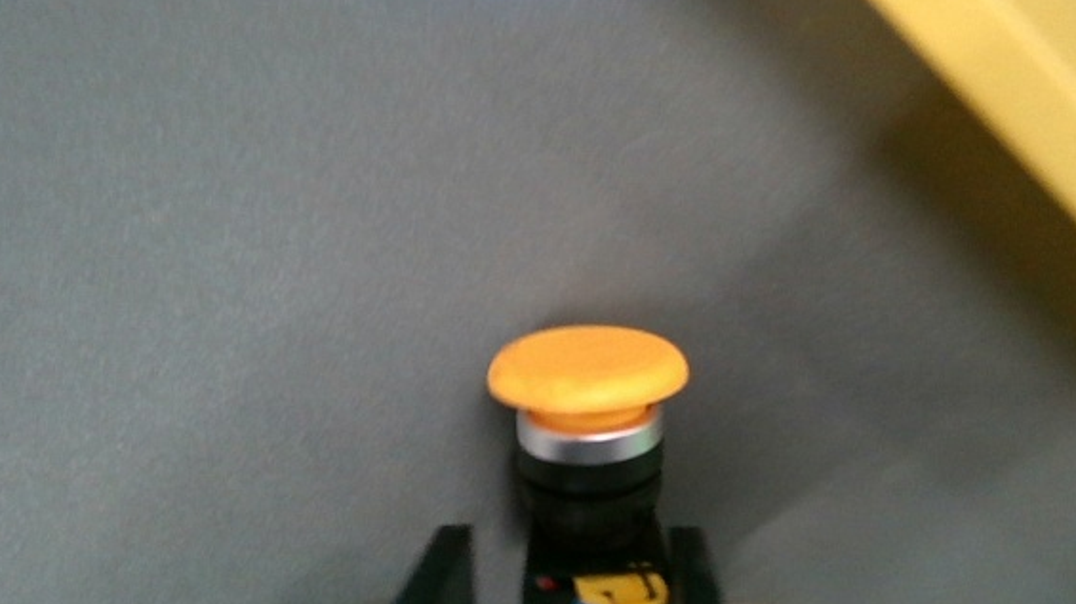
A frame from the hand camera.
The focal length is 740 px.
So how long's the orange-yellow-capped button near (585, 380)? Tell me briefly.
At full length, the orange-yellow-capped button near (585, 380) measures close to 3.9 cm.
